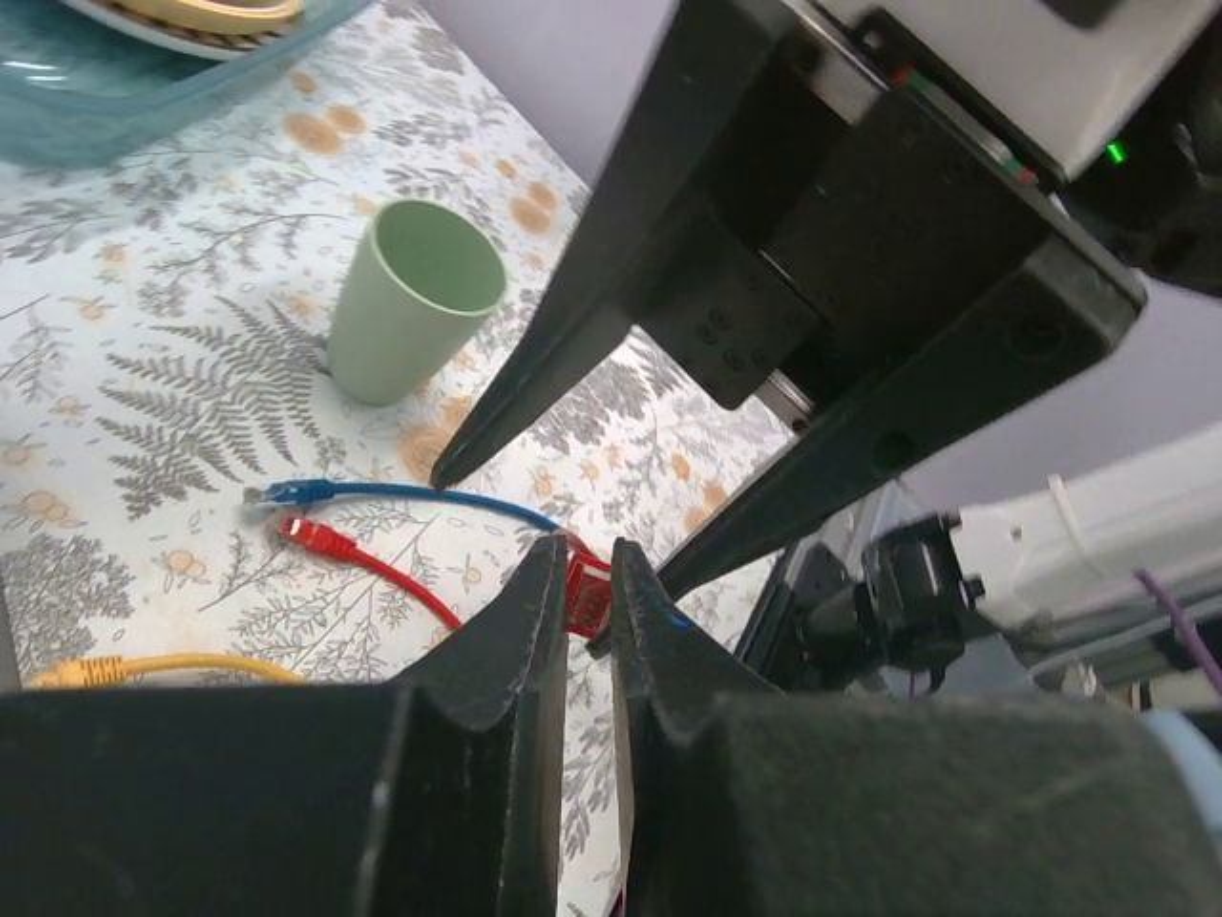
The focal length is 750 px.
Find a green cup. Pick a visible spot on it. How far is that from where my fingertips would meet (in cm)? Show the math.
Where the fingertips would meet: pixel (589, 556), depth ≈ 14.9 cm
Green cup: pixel (451, 268), depth ≈ 42.3 cm
Ahead = object depth - fingertip depth = 42.3 - 14.9 = 27.4 cm
Right of the fingertips ≈ -8.0 cm
Down from the fingertips ≈ -12.9 cm
Total distance = √(ahead² + right² + down²) = √(27.4² + (-8.0)² + (-12.9)²) = 31.3 cm
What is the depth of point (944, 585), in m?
0.458
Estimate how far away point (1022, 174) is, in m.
0.124
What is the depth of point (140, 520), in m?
0.336
